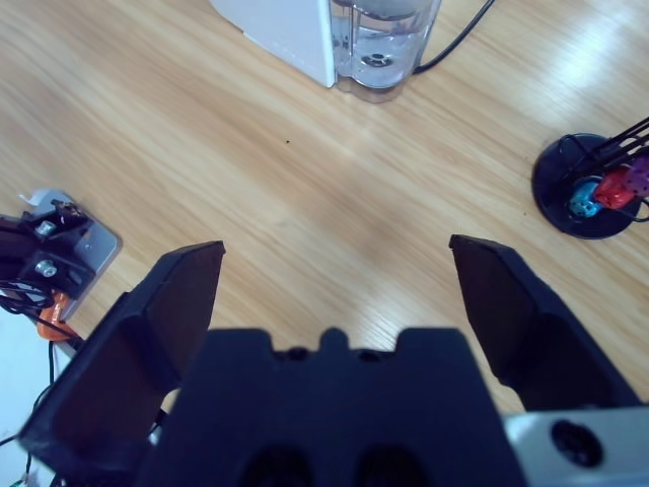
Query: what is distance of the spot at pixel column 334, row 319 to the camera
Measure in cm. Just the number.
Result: 30.9
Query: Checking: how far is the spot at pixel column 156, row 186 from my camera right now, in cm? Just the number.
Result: 33.4
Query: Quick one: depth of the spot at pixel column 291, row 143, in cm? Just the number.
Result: 33.0
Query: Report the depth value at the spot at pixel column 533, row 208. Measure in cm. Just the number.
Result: 30.9
